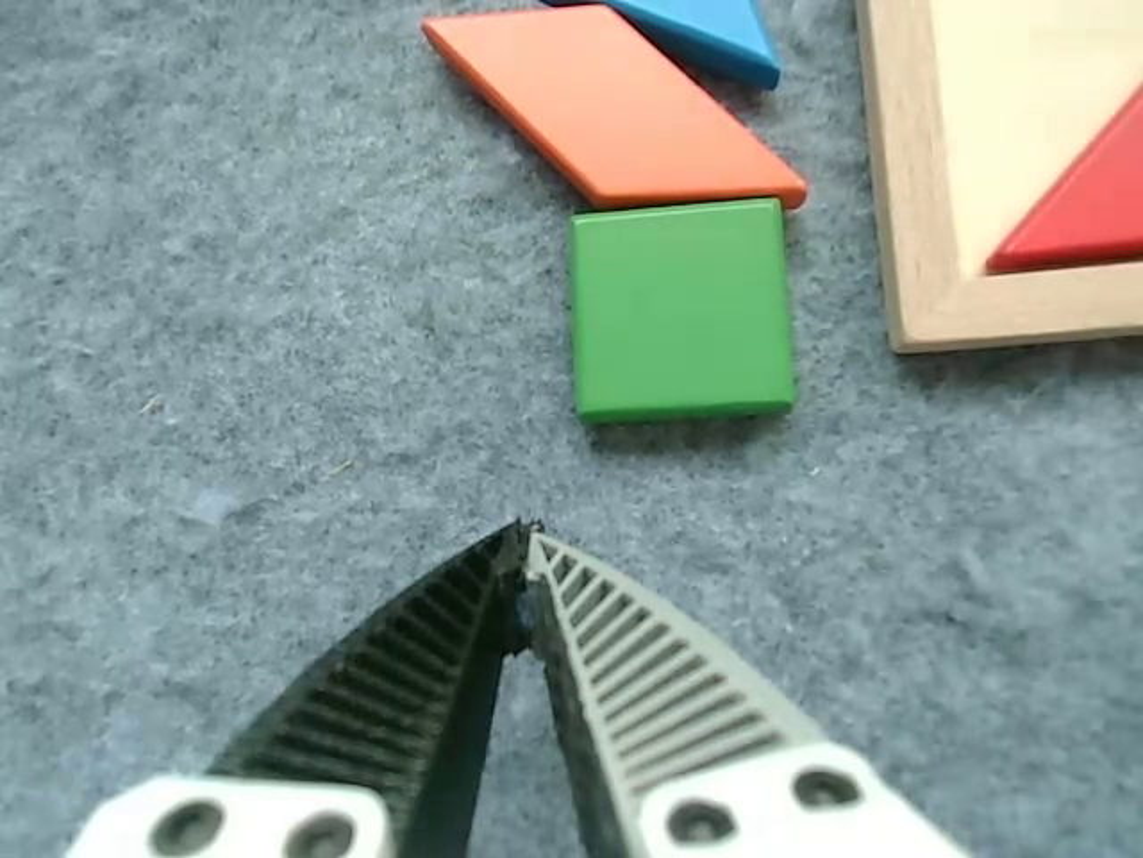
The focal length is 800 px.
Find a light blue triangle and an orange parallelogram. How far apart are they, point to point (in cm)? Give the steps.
Light blue triangle: at (711, 27), depth ≈ 13.6 cm
Orange parallelogram: at (613, 104), depth ≈ 13.7 cm
Gap in the image plane ≈ 2.0 cm
Depth gap = 13.7 - 13.6 = 0.1 cm
Total distance = √(gap in the image plane² + depth gap²) = √(2.0² + 0.1²) = 2.0 cm
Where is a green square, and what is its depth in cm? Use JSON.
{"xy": [683, 310], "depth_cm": 13.0}
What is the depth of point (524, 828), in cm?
13.4
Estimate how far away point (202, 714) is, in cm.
14.5
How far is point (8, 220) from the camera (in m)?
0.164
